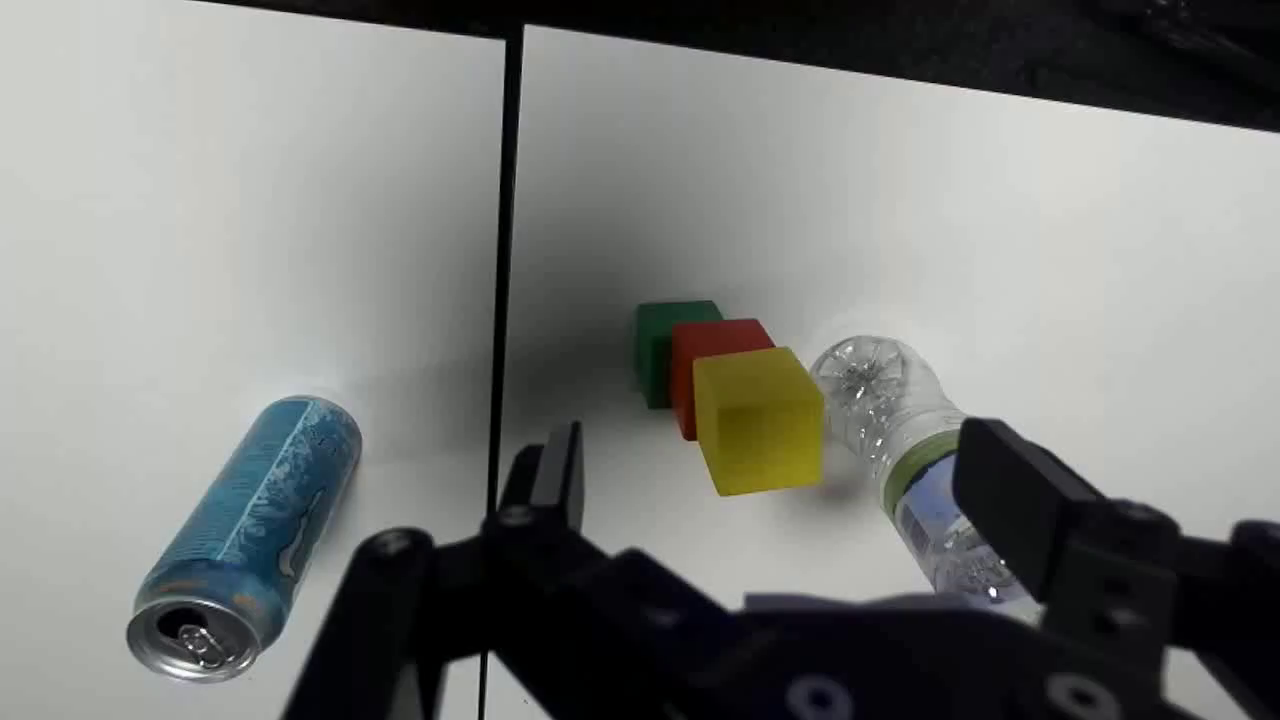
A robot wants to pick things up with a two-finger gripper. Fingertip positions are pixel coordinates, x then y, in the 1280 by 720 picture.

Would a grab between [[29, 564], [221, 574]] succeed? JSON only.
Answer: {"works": false, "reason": "finger_hits_object"}

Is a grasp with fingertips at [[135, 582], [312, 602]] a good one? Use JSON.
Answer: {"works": true}

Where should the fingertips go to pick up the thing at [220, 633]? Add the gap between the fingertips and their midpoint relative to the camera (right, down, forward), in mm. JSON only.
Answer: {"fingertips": [[132, 554], [313, 614]], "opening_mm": 84, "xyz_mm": [-192, 108, 327]}

